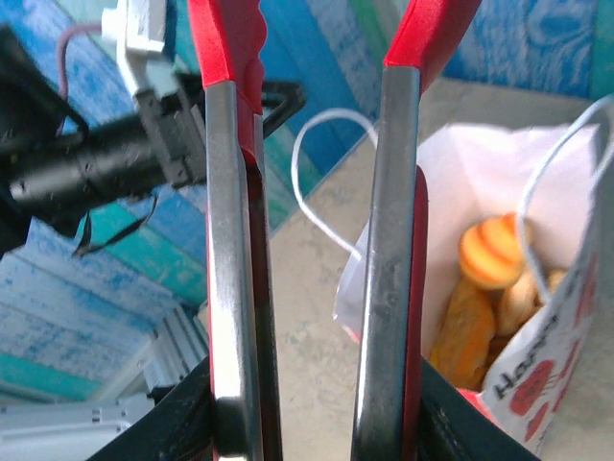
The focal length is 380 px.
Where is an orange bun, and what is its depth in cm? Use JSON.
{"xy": [491, 259], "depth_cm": 36.1}
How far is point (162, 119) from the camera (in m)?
0.224
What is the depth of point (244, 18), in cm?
9.1
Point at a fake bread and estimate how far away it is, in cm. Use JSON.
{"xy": [459, 352], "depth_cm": 38.3}
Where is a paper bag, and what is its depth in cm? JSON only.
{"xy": [478, 167], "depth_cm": 34.7}
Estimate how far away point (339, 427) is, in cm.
49.1
